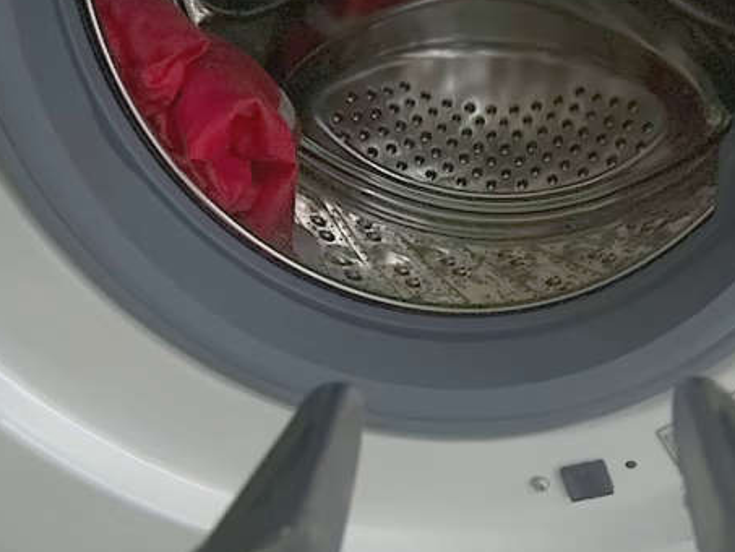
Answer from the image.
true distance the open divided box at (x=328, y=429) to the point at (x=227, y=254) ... not in view
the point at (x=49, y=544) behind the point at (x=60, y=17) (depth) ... 6.0 centimeters
